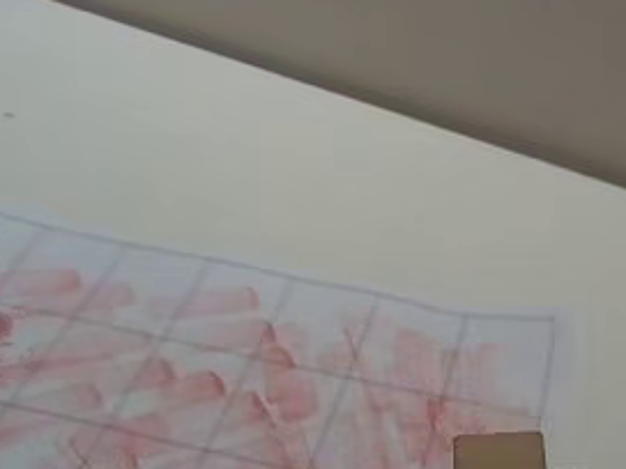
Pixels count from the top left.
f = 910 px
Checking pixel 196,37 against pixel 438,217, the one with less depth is pixel 438,217.
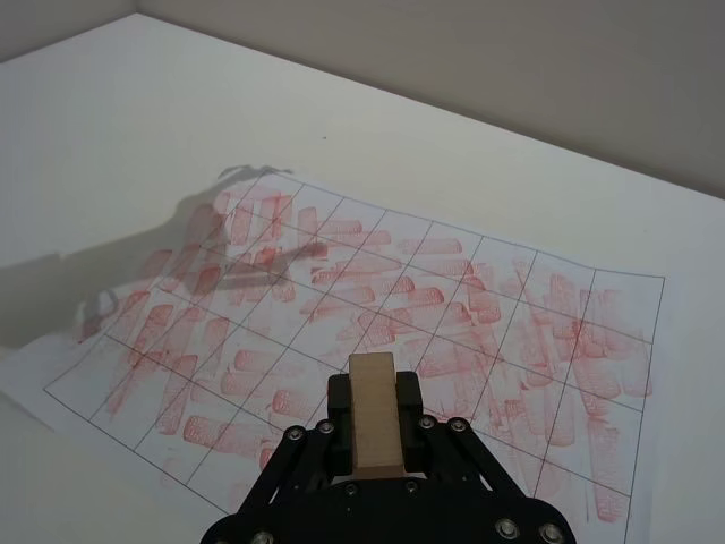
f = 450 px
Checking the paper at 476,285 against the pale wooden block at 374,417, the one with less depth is the pale wooden block.
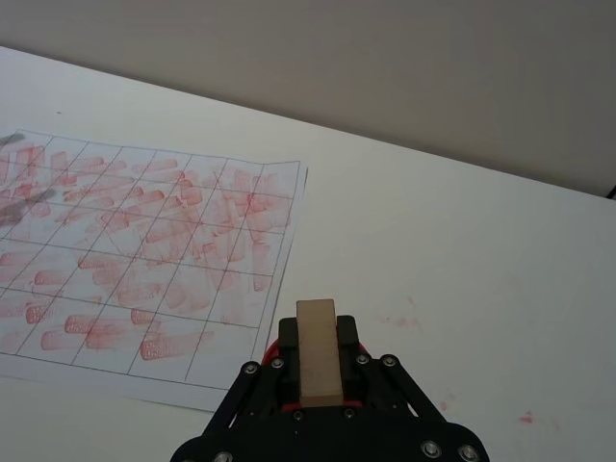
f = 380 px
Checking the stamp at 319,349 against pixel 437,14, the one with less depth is the stamp at 319,349.
